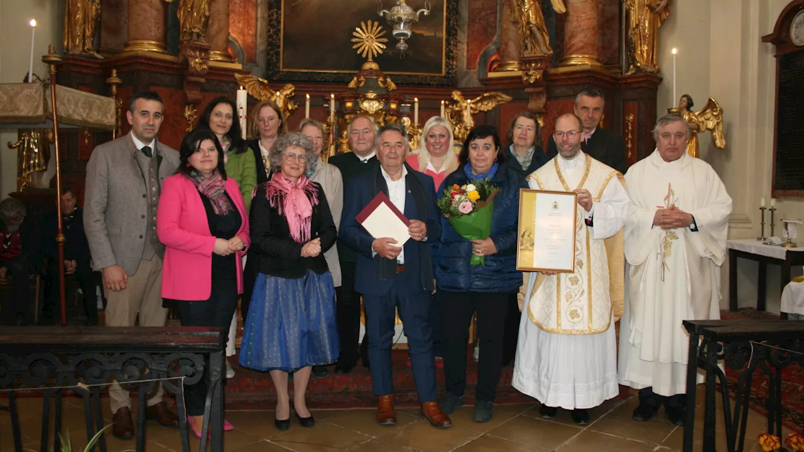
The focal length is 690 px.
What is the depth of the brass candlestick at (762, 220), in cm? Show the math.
Edge pixels: (762, 205), (760, 240)
Actual size ≈ 39.6 cm
Size in pixels = √((762 - 760)² + (240 - 205)²) = 35 px
Depth = focal length · actual size / size in pixels = 690 · 39.6 / 35 = 780.7 cm
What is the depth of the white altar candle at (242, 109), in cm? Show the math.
Edge pixels: (242, 86), (242, 137)
Actual size ≈ 36.9 cm
Size in pixels = 137 - 86 = 51 px
Depth = focal length · actual size / size in pixels = 690 · 36.9 / 51 = 499.2 cm
